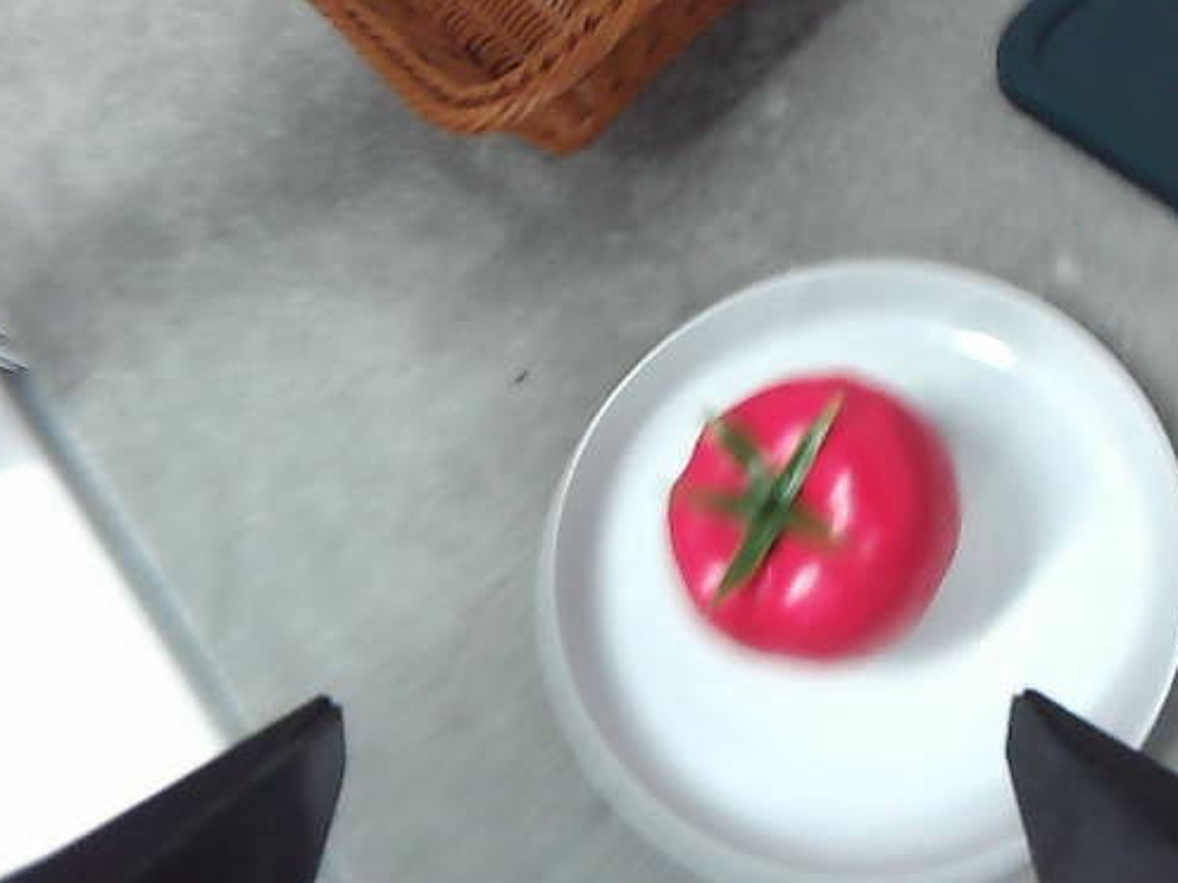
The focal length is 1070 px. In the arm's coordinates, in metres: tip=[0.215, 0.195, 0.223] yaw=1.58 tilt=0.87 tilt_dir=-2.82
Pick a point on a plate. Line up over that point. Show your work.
Plate: at (824, 788)
Where the gripper would land: (912, 874)
Error right in the picture ~ -0.023 m
Error up in the picture ~ 0.023 m
Picture right, in the arm's axes = (cos(yaw), sin(yaw)) = (cos(1.58), sin(1.58)) = (-0.009, 1.000)
Picture up, in the arm's axes = (-sin(yaw), cos(yaw)) = (-1.000, -0.009)
Move = error right * picture right + error up * picture up = -0.023 * (-0.009, 1.000) + 0.023 * (-1.000, -0.009) = (-0.023, -0.023) m
Goal = tip + move = (0.215, 0.195) + (-0.023, -0.023) = (0.192, 0.172) m
Distance to move = sqrt((-0.023)**2 + (-0.023)**2) = 0.033 m
Lined up before moving (within 0.02 m)? 0.033 >= 0.02, so no
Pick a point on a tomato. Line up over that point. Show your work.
Tomato: at (812, 503)
Where the gripper would land: (912, 874)
Error right in the picture ~ -0.010 m
Error up in the picture ~ 0.085 m
Picture right, in the arm's axes = (cos(yaw), sin(yaw)) = (cos(1.58), sin(1.58)) = (-0.009, 1.000)
Picture up, in the arm's axes = (-sin(yaw), cos(yaw)) = (-1.000, -0.009)
Move = error right * picture right + error up * picture up = -0.010 * (-0.009, 1.000) + 0.085 * (-1.000, -0.009) = (-0.085, -0.011) m
Goal = tip + move = (0.215, 0.195) + (-0.085, -0.011) = (0.130, 0.184) m
Distance to move = sqrt((-0.085)**2 + (-0.011)**2) = 0.086 m
Lined up before moving (within 0.02 m)? 0.086 >= 0.02, so no
